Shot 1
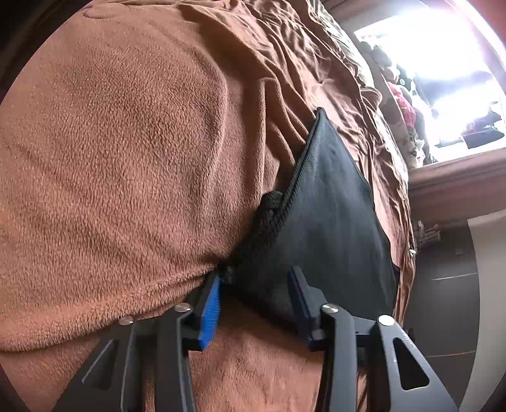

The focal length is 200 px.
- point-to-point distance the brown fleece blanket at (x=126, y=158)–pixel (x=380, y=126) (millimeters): 1073
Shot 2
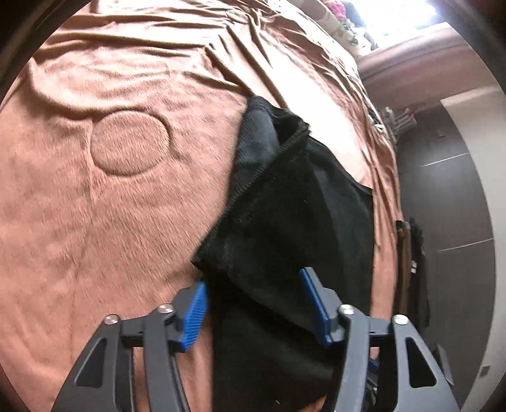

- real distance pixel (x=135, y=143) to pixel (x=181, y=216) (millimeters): 57
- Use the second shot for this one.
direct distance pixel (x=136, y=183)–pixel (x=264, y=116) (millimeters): 125
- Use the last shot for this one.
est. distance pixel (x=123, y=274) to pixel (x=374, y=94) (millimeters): 1752
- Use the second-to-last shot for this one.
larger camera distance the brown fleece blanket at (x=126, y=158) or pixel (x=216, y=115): pixel (x=216, y=115)
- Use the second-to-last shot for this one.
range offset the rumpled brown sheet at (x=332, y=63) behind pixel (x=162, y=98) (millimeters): 259
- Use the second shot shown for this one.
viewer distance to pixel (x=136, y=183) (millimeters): 98
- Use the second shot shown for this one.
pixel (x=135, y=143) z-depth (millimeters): 99
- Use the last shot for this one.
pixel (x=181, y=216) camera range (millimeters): 113
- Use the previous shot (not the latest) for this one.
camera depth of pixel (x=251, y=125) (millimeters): 143
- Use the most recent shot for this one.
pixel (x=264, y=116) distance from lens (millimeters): 161
